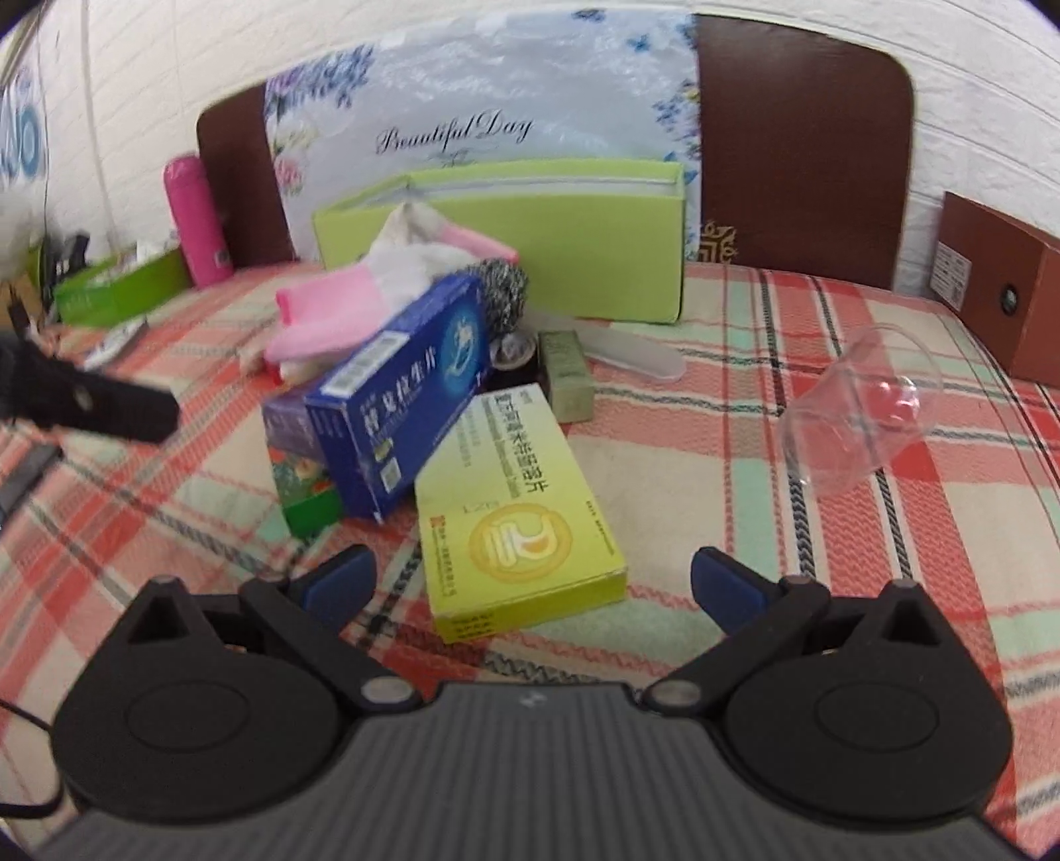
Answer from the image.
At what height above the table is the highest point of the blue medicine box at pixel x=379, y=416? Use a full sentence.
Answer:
Measured up from the table, the highest point of the blue medicine box at pixel x=379, y=416 is at 7.5 centimeters.
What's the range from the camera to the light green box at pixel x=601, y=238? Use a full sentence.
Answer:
In camera coordinates, the light green box at pixel x=601, y=238 has a depth of 29.3 centimeters.
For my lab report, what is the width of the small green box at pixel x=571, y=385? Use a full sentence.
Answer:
The true width of the small green box at pixel x=571, y=385 is 2.2 centimeters.
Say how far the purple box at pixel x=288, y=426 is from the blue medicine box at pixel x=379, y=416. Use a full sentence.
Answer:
Taking depth into account, the purple box at pixel x=288, y=426 and the blue medicine box at pixel x=379, y=416 are 4.4 centimeters apart.
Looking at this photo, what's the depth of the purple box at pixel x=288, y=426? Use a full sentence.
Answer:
From where the picture was taken, the purple box at pixel x=288, y=426 is about 17.7 centimeters away.
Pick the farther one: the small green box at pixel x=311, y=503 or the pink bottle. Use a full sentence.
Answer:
Ranking the small green box at pixel x=311, y=503 and the pink bottle by depth, the farther comes out as the pink bottle.
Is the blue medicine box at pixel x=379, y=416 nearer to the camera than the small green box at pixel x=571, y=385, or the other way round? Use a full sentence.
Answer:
Weighing the small green box at pixel x=571, y=385 against the blue medicine box at pixel x=379, y=416 for camera distance, the nearer is the blue medicine box.
